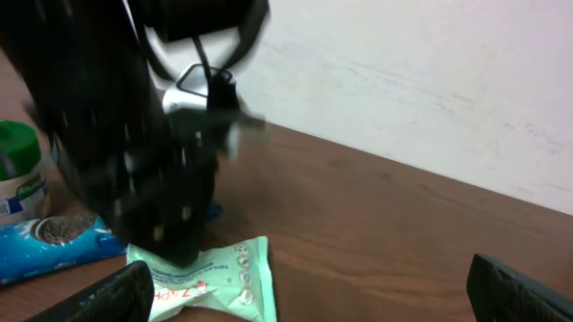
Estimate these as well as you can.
**Question:** you're the gripper. is the ribbed green lid at [20, 150] less than 620 millimetres from your fingertips? Reply YES or NO.
**Answer:** YES

**Question:** After a 50 millimetres push forward along its pointing axis, is the end effector still shy of the mint-green wipes packet at [223, 283]? Reply YES or NO.
**Answer:** YES

**Question:** Where does the mint-green wipes packet at [223, 283] sit, left or right, with respect to the gripper? Tell me briefly.
**Answer:** Going by the photo, left.

